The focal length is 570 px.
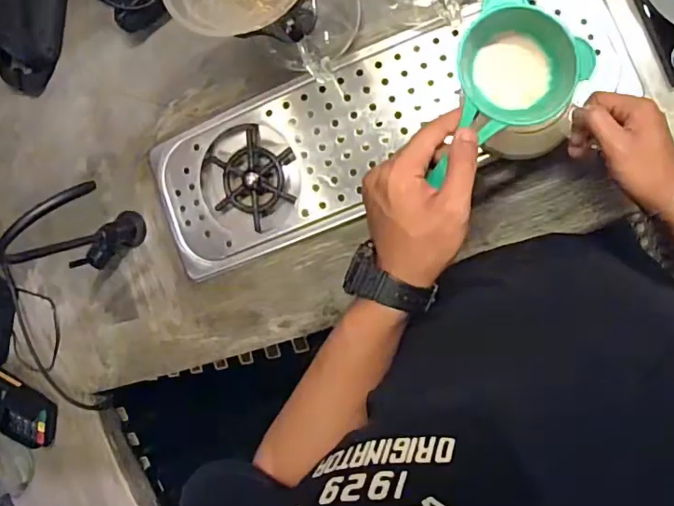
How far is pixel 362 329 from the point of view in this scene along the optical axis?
41.0 cm

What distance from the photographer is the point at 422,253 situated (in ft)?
1.285

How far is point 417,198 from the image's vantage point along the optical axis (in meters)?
0.379

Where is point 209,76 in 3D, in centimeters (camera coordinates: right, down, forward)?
(-14.8, -19.2, 61.3)

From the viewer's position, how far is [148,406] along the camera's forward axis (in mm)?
834

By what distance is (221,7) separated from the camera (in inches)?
16.68

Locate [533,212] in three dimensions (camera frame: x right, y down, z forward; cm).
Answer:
(19.0, -3.7, 53.3)

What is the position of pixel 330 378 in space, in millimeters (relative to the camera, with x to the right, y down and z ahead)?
(-7, 94, 424)

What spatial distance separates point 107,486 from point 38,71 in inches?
21.98

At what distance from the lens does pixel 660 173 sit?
38.0 cm

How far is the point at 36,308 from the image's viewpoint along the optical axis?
71.4 cm

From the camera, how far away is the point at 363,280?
0.418 m

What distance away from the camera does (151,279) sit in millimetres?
657
